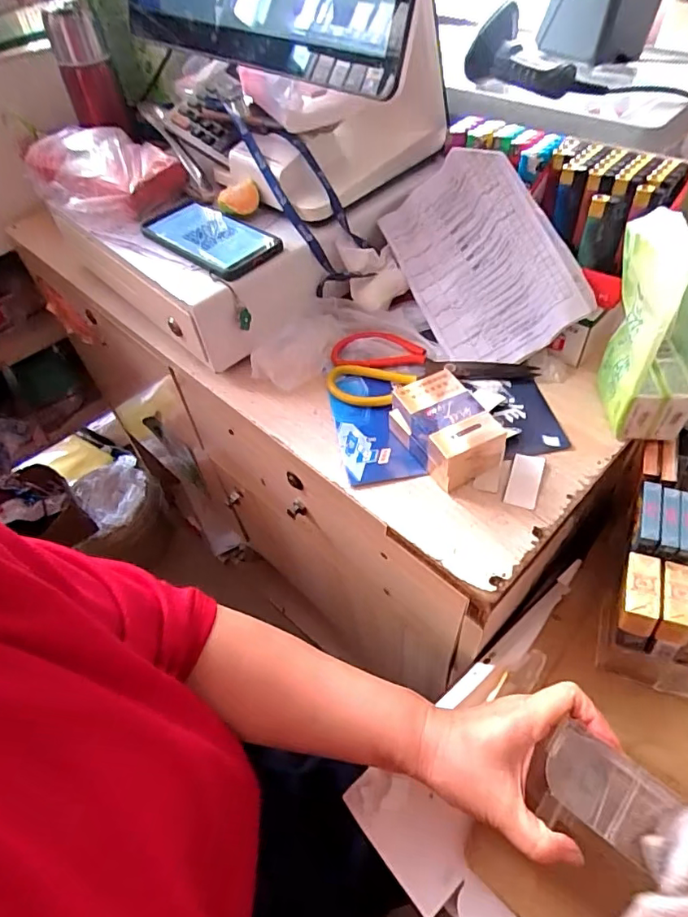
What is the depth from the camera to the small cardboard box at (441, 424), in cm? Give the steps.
Edges: (409, 383), (483, 475)
Real size across the view ≈ 9.9 cm
Size in pixels = √((483 - 409)² + (475 - 383)²) = 118 px
Focal length ≈ 530 px
Depth = focal length · real size / size in pixels = 530 · 9.9 / 118 = 44.5 cm
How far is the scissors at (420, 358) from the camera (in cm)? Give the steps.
Edges: (330, 360), (539, 373)
Real size across the view ≈ 20.9 cm
Size in pixels = √((539 - 330)² + (373 - 360)²) = 209 px
Depth = focal length · real size / size in pixels = 530 · 20.9 / 209 = 53.0 cm
